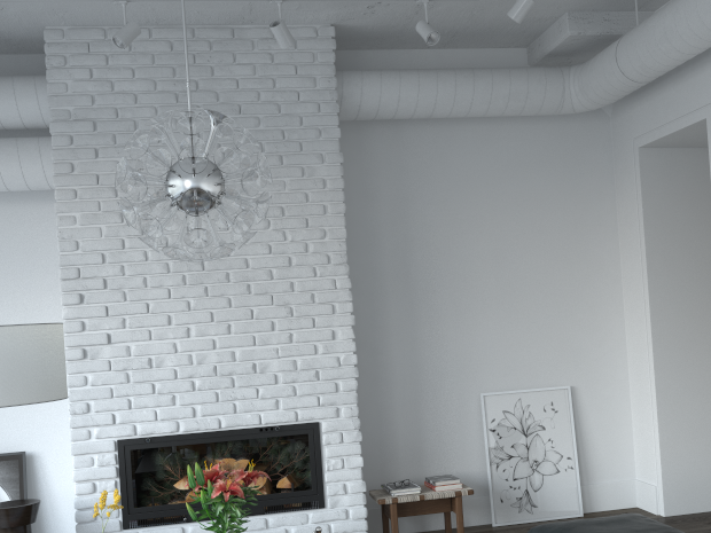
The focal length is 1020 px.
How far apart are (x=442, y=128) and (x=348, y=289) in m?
1.45

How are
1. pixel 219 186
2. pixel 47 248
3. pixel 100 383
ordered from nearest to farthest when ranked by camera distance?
pixel 219 186, pixel 100 383, pixel 47 248

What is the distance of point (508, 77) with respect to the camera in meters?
6.48

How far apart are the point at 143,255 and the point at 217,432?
1.11 metres

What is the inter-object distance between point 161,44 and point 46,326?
3.69 meters

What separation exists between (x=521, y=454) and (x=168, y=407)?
2381 millimetres

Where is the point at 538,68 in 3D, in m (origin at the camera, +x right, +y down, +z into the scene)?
(1.18, -1.28, 6.57)

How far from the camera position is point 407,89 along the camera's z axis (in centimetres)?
637

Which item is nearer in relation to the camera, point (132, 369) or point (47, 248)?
point (132, 369)

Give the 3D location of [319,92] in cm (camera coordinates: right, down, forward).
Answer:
(-21, -104, 617)

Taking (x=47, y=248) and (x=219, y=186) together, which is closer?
(x=219, y=186)

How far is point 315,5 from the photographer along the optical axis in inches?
230

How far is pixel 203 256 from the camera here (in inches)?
146

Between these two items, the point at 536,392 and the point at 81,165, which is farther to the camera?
the point at 536,392

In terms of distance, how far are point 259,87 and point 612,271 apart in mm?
2735

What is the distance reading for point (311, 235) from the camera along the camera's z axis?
6109 mm

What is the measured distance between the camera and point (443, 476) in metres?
6.46

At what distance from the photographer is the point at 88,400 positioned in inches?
232

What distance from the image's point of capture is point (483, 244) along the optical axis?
22.5 feet

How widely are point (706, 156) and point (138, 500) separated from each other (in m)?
4.24

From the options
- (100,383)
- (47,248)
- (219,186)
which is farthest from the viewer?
(47,248)

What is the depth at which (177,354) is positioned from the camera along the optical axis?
235 inches

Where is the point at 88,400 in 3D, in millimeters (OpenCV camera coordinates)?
(-1514, 766, 5881)
